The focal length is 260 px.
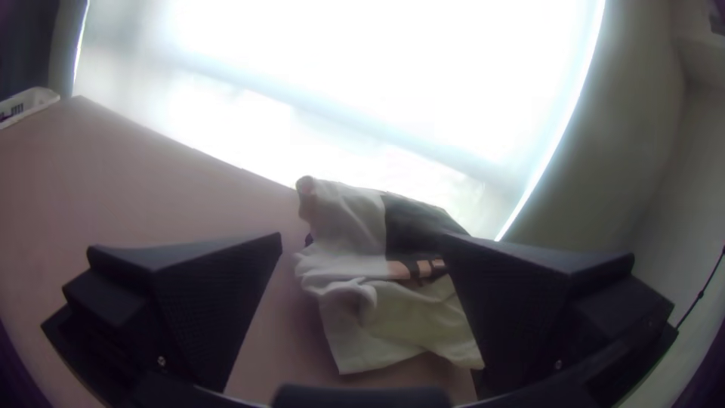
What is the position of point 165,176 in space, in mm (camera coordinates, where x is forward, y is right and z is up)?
(388, -377, -6)

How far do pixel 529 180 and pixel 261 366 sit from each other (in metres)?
0.792

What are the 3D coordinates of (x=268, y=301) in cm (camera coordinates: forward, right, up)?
(28.5, -12.0, -16.3)

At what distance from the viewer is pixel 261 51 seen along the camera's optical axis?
570 mm

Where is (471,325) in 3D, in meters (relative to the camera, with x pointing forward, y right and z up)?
(0.078, 0.040, -0.056)

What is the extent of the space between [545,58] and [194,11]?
3.267 ft

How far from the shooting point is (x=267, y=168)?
66.8 centimetres

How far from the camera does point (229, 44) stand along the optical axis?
558mm

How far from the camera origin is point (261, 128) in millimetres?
641

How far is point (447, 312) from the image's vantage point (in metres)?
0.286

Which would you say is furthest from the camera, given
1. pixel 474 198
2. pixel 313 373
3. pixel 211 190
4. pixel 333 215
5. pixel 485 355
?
pixel 474 198

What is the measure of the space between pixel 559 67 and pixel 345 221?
28.40 inches

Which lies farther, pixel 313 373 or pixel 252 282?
pixel 313 373

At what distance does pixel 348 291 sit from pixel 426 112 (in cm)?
49.0

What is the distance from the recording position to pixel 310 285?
26.7 centimetres

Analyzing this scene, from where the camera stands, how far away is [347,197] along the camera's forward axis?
0.362 m

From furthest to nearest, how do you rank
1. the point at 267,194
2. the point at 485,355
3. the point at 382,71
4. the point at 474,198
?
the point at 474,198 > the point at 382,71 > the point at 267,194 > the point at 485,355

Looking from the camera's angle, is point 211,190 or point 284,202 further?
point 284,202

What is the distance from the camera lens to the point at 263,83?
0.601 meters

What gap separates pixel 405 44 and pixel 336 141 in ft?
0.981

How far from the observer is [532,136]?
2.045 feet

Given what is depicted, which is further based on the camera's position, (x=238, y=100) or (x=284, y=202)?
(x=238, y=100)

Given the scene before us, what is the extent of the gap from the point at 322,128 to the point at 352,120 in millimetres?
77
